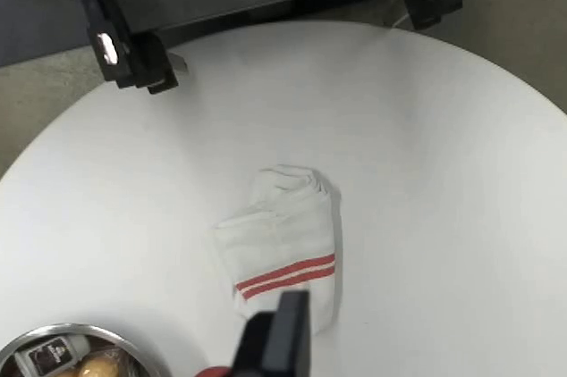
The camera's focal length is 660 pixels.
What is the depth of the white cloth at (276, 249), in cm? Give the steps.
True span ≈ 13.5 cm
Edge pixels: (216, 249), (334, 249)
Span in pixels = 334 - 216 = 118 px
Distance = focal length · true span / span in pixels = 660 · 13.5 / 118 = 75.5 cm
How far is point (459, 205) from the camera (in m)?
0.78
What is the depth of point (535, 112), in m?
0.76
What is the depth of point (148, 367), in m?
0.74
